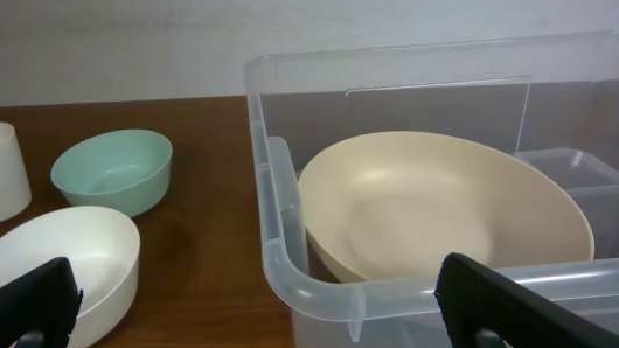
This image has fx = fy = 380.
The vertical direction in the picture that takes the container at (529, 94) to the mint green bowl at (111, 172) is down.
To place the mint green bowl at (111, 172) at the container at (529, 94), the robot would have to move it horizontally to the right in the image.
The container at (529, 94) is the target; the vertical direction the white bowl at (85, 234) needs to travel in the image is up.
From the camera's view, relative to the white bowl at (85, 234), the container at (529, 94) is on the right.
